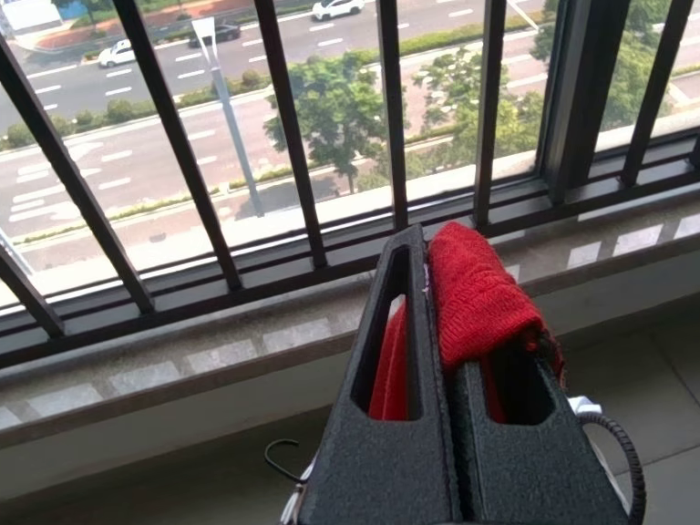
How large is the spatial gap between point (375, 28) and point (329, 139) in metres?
0.156

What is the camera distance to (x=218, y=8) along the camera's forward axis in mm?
610

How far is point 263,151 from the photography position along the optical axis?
757mm

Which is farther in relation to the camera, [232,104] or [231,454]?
[231,454]

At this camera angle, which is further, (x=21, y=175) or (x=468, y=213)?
(x=468, y=213)

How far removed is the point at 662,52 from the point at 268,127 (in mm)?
522

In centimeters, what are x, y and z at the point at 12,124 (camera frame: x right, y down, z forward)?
(-36.1, -14.8, 65.2)

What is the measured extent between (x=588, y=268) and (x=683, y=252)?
167 millimetres

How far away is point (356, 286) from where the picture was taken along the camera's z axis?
2.951 feet

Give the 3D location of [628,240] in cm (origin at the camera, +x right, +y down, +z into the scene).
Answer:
(43.4, -3.6, 90.6)

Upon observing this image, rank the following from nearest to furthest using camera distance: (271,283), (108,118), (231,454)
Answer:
(108,118)
(271,283)
(231,454)

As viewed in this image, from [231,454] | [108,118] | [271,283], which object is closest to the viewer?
[108,118]

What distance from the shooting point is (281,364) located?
0.859 metres

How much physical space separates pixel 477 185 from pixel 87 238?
0.529m

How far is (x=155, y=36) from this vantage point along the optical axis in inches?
24.18

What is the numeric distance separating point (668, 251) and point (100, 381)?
866 mm

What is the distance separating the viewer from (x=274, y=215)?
0.844 m

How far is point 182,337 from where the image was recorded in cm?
87.1

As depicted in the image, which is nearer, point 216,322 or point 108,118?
point 108,118

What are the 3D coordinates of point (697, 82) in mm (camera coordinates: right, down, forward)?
(519, -270, 860)

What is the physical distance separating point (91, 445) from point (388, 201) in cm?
57.1

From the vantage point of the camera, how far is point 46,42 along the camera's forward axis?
23.52 inches

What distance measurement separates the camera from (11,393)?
2.769 feet
